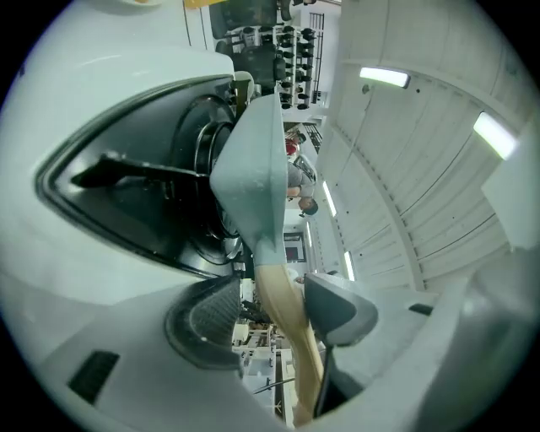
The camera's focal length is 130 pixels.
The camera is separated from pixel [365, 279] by 2.2 m.
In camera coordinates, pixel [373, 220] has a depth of 2.1 m.
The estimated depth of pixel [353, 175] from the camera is 2.6 m.
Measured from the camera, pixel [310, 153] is 4.4 m away.
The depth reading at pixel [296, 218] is 4.7 m.
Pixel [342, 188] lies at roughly 3.2 m from the camera.
